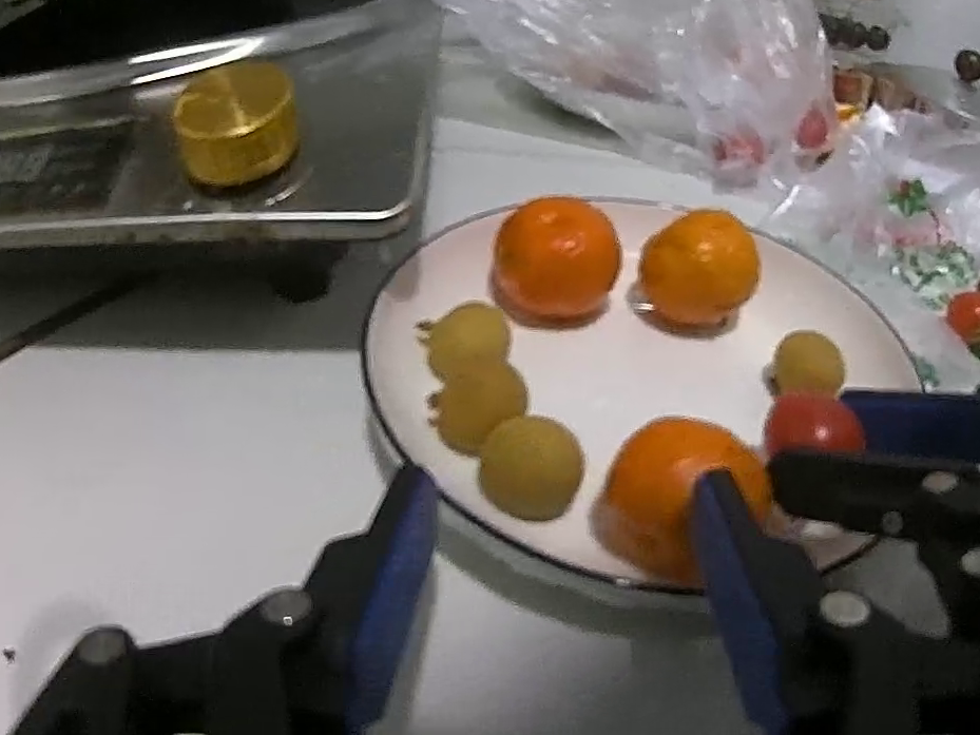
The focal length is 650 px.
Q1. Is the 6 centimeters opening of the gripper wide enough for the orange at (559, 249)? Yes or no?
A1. yes

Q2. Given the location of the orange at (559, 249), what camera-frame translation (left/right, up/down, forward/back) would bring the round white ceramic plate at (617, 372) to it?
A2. 2 centimeters left / 4 centimeters up / 0 centimeters back

